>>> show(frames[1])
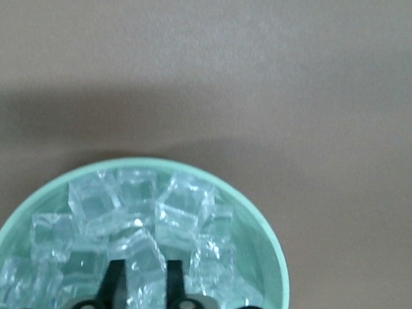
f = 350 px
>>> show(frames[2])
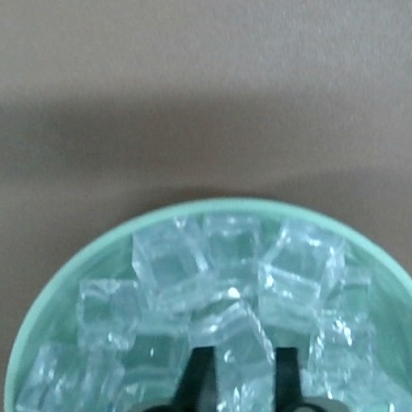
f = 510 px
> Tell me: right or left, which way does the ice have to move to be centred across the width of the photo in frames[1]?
right
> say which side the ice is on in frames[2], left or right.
left
